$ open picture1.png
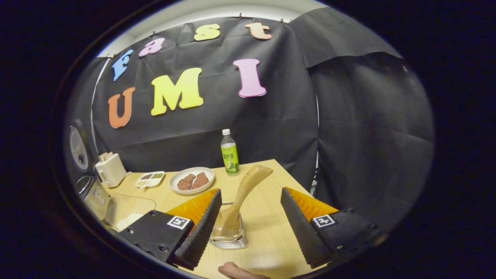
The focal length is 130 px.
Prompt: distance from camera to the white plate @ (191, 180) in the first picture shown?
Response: I'd say 18.0 in.

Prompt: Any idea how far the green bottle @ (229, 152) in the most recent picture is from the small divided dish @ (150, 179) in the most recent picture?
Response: Estimated: 17.2 in.

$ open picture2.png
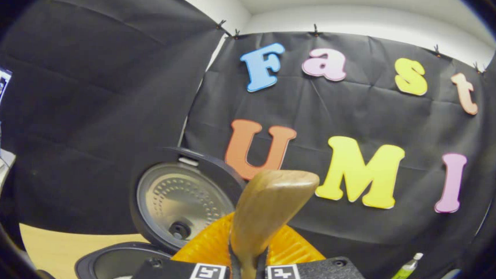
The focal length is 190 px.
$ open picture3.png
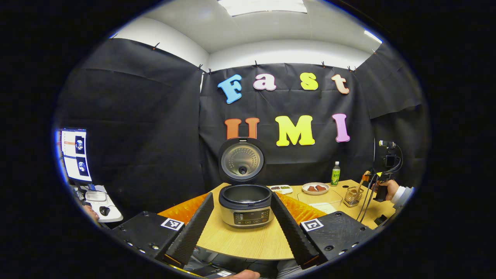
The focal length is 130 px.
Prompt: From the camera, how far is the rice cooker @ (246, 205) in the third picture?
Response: Close to 14.1 in.

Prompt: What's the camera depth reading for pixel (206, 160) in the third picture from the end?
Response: Looks like 27.9 in.

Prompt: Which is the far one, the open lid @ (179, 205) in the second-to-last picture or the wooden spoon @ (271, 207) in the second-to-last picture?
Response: It would be the open lid.

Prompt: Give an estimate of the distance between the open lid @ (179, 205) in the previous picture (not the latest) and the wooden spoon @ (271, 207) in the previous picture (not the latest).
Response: It comes to 9.4 in.

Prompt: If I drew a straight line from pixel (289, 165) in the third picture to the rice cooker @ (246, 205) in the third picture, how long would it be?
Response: They're about 29.2 in apart.

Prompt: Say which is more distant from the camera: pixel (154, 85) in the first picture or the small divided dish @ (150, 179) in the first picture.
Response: I'd go with pixel (154, 85) in the first picture.

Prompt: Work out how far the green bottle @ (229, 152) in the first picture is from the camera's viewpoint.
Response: About 18.5 in.

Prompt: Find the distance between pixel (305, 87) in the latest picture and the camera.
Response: It's roughly 39.2 in from the lens.

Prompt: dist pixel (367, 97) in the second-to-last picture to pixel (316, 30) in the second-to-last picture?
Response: Around 22.5 in.

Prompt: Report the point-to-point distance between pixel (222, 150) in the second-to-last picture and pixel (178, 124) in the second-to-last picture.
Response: About 11.5 in, straight-line.

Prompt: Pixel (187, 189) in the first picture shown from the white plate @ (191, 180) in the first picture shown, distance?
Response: Around 2.9 in, point to point.

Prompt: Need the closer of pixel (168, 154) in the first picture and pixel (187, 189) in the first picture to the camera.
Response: Closer: pixel (187, 189) in the first picture

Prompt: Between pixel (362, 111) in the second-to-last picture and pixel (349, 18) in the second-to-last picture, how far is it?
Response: Around 61.7 in.

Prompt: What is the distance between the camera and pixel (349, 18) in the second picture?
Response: Its depth is about 51.1 in.

